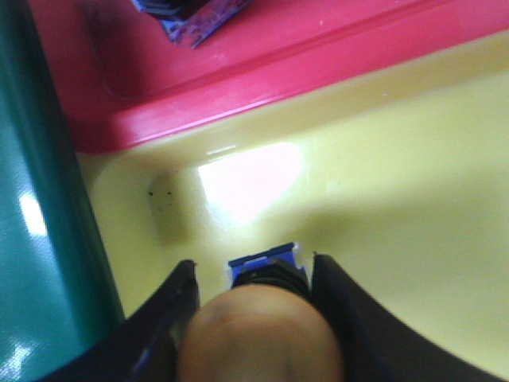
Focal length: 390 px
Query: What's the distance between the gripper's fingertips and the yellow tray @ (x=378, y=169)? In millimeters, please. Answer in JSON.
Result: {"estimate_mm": 81}
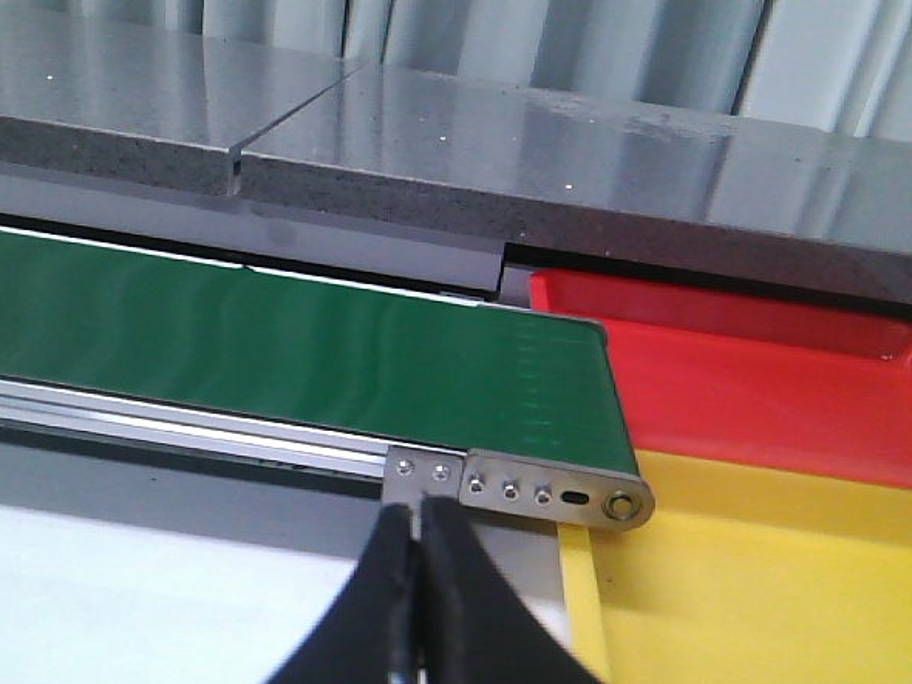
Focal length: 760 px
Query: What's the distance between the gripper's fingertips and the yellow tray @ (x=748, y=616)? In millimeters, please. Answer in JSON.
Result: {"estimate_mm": 290}
